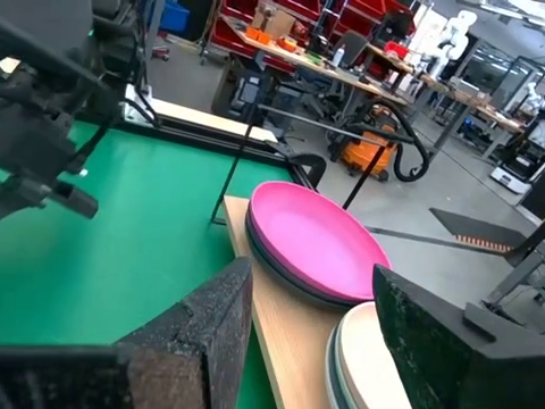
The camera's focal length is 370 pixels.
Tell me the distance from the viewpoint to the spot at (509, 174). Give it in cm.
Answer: It's about 489.1 cm away.
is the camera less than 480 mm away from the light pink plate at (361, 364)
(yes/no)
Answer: Yes.
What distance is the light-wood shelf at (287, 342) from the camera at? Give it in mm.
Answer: About 340 mm.
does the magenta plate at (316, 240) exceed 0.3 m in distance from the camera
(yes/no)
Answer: Yes.
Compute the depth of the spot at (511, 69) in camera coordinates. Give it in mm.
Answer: 4842 mm, roughly.
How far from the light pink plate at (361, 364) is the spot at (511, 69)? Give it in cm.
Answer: About 583.0 cm, straight-line.
